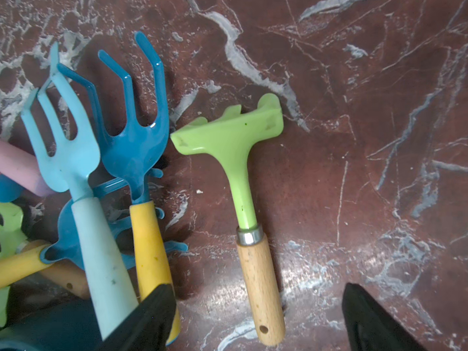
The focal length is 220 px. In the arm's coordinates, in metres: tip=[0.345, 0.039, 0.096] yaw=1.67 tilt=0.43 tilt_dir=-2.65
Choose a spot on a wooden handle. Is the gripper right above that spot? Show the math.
Wooden handle: pixel (254, 256)
Where the gripper would land: (276, 229)
Offset right in the picture: about -0.012 m
Offset up in the picture: about -0.010 m
Picture right, in the arm's axes = (cos(yaw), sin(yaw)) = (cos(1.67), sin(1.67)) = (-0.099, 0.995)
Picture up, in the arm's axes = (-sin(yaw), cos(yaw)) = (-0.995, -0.099)
Move = offset right * picture right + offset up * picture up = -0.012 * (-0.099, 0.995) + (-0.010) * (-0.995, -0.099) = (0.011, -0.011) m
Goal = tip + move = (0.345, 0.039) + (0.011, -0.011) = (0.356, 0.028) m
Length of the move = sqrt(0.011^2 + (-0.011)^2) = 0.016 m
Lined up (within 0.02 m)? 0.016 < 0.02, so yes
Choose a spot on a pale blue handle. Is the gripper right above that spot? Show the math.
Pale blue handle: pixel (114, 300)
Where the gripper would land: (276, 229)
Offset right in the picture: about -0.108 m
Offset up in the picture: about -0.039 m
Picture right, in the arm's axes = (cos(yaw), sin(yaw)) = (cos(1.67), sin(1.67)) = (-0.099, 0.995)
Picture up, in the arm's axes = (-sin(yaw), cos(yaw)) = (-0.995, -0.099)
Move = offset right * picture right + offset up * picture up = -0.108 * (-0.099, 0.995) + (-0.039) * (-0.995, -0.099) = (0.049, -0.104) m
Goal = tip + move = (0.345, 0.039) + (0.049, -0.104) = (0.394, -0.065) m
Length of the move = sqrt(0.049^2 + (-0.104)^2) = 0.115 m
Lined up (within 0.02 m)? 0.115 >= 0.02, so no
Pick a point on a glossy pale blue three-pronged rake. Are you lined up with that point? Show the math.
Glossy pale blue three-pronged rake: pixel (66, 168)
Where the gripper would land: (276, 229)
Offset right in the picture: about -0.165 m
Offset up in the picture: about 0.045 m
Picture right, in the arm's axes = (cos(yaw), sin(yaw)) = (cos(1.67), sin(1.67)) = (-0.099, 0.995)
Picture up, in the arm's axes = (-sin(yaw), cos(yaw)) = (-0.995, -0.099)
Move = offset right * picture right + offset up * picture up = -0.165 * (-0.099, 0.995) + 0.045 * (-0.995, -0.099) = (-0.028, -0.169) m
Goal = tip + move = (0.345, 0.039) + (-0.028, -0.169) = (0.317, -0.130) m
Length of the move = sqrt((-0.028)^2 + (-0.169)^2) = 0.171 m
Lined up (within 0.02 m)? 0.171 >= 0.02, so no
